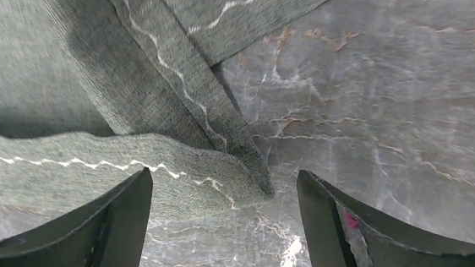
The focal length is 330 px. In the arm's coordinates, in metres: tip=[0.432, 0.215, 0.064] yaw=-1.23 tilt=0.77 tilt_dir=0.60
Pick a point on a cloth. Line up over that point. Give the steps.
Cloth: pixel (95, 31)
Spot straight below the gripper: (233, 169)
Error right in the picture ≈ -0.058 m
Error up in the picture ≈ 0.067 m
Picture right, in the arm's axes = (cos(yaw), sin(yaw)) = (cos(-1.23), sin(-1.23)) = (0.334, -0.942)
Picture up, in the arm's axes = (-sin(yaw), cos(yaw)) = (0.942, 0.334)
Move = error right * picture right + error up * picture up = -0.058 * (0.334, -0.942) + 0.067 * (0.942, 0.334) = (0.044, 0.077) m
New position = tip + move = (0.432, 0.215) + (0.044, 0.077) = (0.476, 0.292) m
Distance to move = sqrt(0.044^2 + 0.077^2) = 0.089 m
Lined up to begin with (within 0.02 m)? 0.089 >= 0.02, so no
